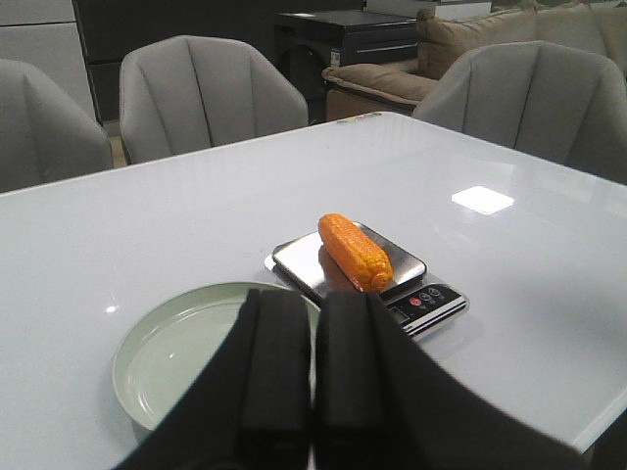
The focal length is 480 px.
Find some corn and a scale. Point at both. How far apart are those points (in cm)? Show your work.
Corn: pixel (355, 252), depth ~ 49.5 cm
Scale: pixel (299, 260), depth ~ 54.5 cm
Gap across the image ~ 6.1 cm
Depth gap = 54.5 - 49.5 = 5.0 cm
Straight-line distance = sqrt(gap across the image**2 + depth gap**2) = sqrt(6.1**2 + 5.0**2) = 7.9 cm
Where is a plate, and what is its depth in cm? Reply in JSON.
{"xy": [176, 343], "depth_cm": 46.6}
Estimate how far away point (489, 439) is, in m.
0.064
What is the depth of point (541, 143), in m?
1.176
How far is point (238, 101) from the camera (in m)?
1.266
